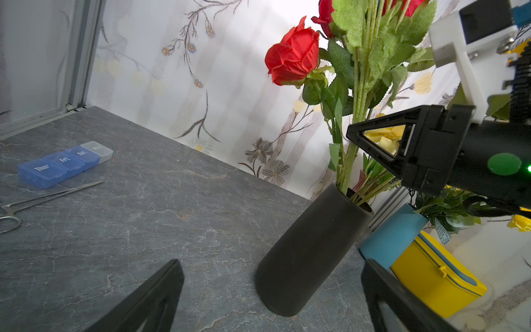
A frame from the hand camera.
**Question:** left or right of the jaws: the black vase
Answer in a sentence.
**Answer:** From the hand's current position, the black vase is to the right.

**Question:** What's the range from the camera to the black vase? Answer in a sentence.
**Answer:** From the viewpoint of this photo, the black vase is 0.257 m away.

